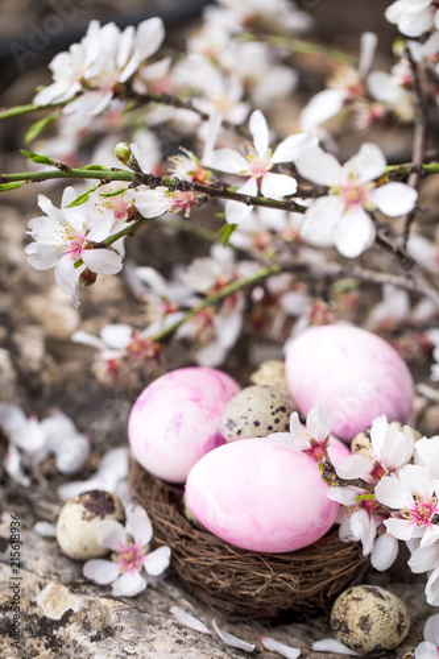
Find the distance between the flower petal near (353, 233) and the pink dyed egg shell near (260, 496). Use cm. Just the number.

10.2

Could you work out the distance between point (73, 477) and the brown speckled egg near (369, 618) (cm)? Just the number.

16.8

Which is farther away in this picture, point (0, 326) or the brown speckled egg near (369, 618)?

point (0, 326)

